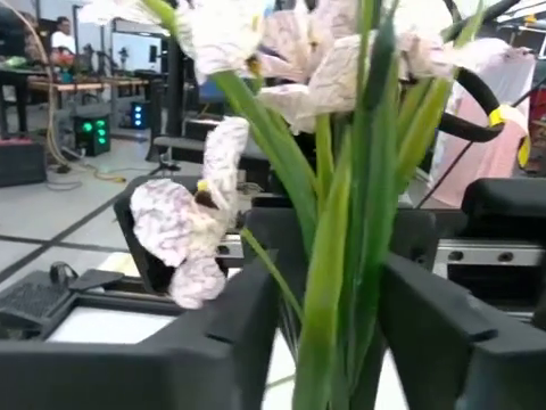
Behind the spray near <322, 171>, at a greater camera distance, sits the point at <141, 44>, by 4.646 meters.
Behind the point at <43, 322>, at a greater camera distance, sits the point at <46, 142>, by 3.330 meters.
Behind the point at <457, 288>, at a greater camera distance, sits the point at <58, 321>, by 0.436 meters.
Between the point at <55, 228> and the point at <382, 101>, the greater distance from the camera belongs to the point at <55, 228>.
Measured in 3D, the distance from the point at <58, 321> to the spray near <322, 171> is 0.539 meters.
